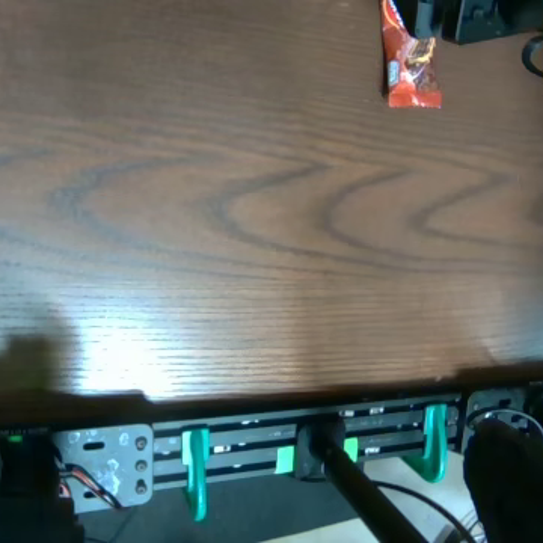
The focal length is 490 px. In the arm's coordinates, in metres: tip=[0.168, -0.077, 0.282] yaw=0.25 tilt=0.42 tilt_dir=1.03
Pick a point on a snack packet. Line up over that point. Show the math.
Snack packet: at (414, 91)
Where the gripper would land: (111, 255)
Error right in the image ≈ 0.253 m
Error up in the image ≈ 0.136 m
Image right, in the arm's axes = (cos(yaw), sin(yaw)) = (cos(0.25), sin(0.25)) = (0.969, 0.247)
Image up, in the arm's axes = (-sin(yaw), cos(yaw)) = (-0.247, 0.969)
Move = error right × image right + error up × image up = 0.253 × (0.969, 0.247) + 0.136 × (-0.247, 0.969) = (0.212, 0.194) m
Target = tip + move = (0.168, -0.077) + (0.212, 0.194) = (0.380, 0.117) m
Length of the move = √(0.212² + 0.194²) = 0.287 m
Lined up already (within 0.02 m)? 0.287 ≥ 0.02, so no
